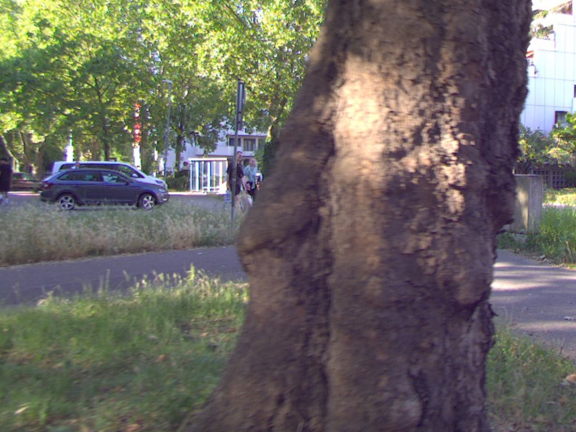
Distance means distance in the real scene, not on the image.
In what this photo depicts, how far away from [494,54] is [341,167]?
767 mm

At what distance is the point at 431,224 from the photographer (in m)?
15.0

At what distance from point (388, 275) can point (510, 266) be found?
229 centimetres

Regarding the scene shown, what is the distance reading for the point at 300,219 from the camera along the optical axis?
2.47 m

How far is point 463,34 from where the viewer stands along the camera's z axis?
2304 millimetres

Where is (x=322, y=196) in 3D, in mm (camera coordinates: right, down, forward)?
(145, -79, 2457)

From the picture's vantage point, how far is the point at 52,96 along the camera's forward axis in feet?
111

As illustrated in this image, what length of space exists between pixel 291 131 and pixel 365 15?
1.83 feet

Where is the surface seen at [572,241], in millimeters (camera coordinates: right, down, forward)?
(4986, 450, 10005)

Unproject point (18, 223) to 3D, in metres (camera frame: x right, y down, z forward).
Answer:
(-4.02, 0.09, 9.66)

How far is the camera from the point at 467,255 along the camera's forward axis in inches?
396

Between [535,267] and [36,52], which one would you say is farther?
[36,52]

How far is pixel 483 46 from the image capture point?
2340 millimetres

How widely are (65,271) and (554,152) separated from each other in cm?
4852

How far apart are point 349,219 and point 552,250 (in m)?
9.04

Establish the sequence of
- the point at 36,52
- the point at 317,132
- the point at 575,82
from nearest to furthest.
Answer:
1. the point at 317,132
2. the point at 36,52
3. the point at 575,82

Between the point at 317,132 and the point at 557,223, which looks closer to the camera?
the point at 317,132

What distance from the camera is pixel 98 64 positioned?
32.6m

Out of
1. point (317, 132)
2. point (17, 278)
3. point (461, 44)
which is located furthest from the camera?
point (17, 278)

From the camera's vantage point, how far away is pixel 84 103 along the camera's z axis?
34.3 meters

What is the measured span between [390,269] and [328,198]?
6.16 meters

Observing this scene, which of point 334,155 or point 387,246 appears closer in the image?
point 334,155

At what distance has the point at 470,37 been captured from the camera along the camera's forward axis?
2.30 meters
